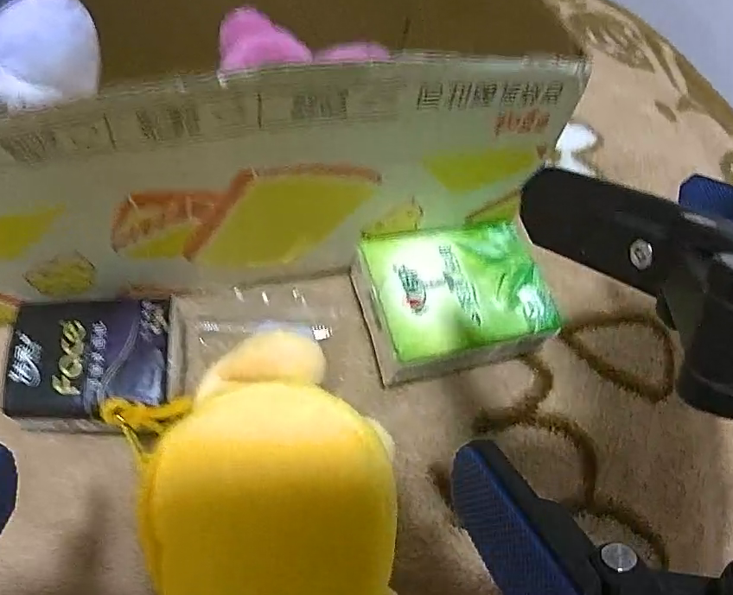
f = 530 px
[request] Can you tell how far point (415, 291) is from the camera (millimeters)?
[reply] Close to 198 mm.
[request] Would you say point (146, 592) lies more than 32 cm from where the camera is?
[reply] No
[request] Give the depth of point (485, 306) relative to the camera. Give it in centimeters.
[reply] Roughly 20.1 cm.
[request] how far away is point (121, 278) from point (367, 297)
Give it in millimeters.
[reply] It's about 94 mm.
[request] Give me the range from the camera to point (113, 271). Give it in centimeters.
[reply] Roughly 17.9 cm from the viewpoint.
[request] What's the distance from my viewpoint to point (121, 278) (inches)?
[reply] About 7.2 in from the camera.
